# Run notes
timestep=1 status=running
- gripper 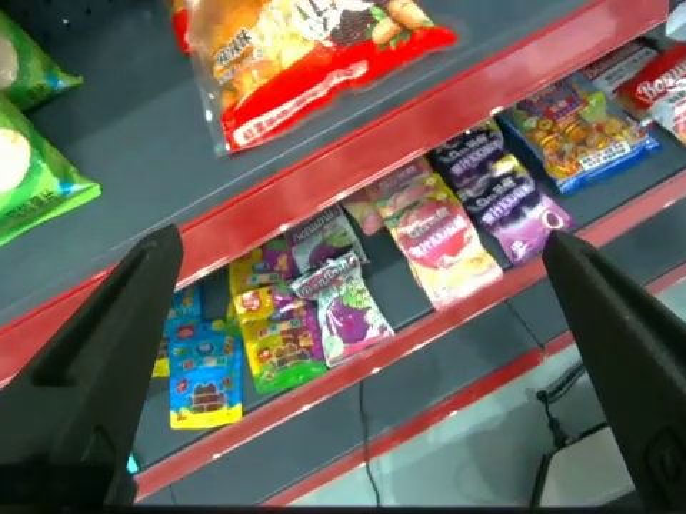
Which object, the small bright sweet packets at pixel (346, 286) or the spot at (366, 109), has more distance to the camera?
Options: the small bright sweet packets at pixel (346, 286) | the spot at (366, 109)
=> the small bright sweet packets at pixel (346, 286)
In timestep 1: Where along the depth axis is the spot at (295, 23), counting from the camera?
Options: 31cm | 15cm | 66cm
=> 31cm
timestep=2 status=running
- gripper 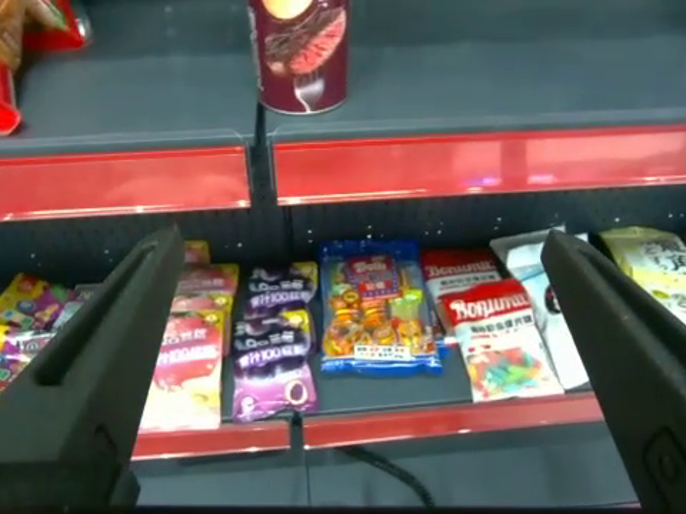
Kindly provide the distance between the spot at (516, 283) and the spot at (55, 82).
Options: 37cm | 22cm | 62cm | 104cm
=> 62cm
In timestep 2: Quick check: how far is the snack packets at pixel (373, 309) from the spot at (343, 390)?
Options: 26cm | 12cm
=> 12cm
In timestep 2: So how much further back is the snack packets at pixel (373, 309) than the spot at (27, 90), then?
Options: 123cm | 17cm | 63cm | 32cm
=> 32cm
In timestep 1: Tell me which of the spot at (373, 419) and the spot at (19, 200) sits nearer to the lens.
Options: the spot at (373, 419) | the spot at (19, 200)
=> the spot at (19, 200)
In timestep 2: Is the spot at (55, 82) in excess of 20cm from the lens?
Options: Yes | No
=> Yes
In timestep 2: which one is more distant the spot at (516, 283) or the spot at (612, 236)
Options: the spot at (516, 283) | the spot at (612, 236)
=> the spot at (612, 236)
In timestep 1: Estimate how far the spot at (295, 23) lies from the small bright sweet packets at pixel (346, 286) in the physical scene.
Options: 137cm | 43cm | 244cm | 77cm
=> 43cm
